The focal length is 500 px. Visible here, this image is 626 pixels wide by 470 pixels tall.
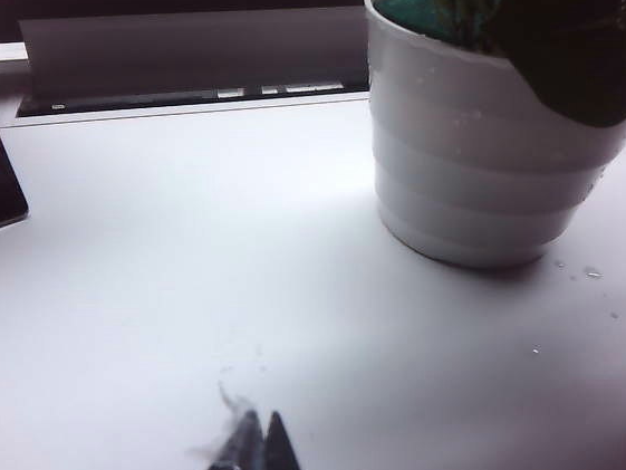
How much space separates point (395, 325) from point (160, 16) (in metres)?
0.402

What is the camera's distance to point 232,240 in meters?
0.318

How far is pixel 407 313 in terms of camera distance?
27.5 cm

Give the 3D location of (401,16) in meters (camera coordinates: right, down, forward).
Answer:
(0.048, -0.120, 0.277)

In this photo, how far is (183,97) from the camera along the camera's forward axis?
48.8cm

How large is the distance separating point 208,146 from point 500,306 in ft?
0.836

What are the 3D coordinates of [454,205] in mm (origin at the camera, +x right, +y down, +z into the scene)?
(76, -16, 273)

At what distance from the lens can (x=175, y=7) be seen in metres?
0.525

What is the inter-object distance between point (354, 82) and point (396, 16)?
0.291m

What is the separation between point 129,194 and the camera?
35.4 cm

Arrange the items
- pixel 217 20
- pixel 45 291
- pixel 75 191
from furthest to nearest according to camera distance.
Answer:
1. pixel 217 20
2. pixel 75 191
3. pixel 45 291

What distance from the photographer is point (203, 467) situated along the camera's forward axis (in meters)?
0.206

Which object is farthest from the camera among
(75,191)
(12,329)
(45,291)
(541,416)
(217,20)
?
(217,20)

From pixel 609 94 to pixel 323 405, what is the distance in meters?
0.165

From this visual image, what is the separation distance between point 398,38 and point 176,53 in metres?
0.351

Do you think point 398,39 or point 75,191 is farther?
point 75,191

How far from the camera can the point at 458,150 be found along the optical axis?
0.247 m

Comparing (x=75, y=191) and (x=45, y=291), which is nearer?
(x=45, y=291)

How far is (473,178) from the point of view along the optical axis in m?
0.254

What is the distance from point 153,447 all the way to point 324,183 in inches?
8.55

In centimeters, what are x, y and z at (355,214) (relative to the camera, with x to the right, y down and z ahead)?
(2.9, -1.4, 34.3)

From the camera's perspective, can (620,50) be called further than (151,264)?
No

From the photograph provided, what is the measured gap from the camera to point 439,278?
0.297m
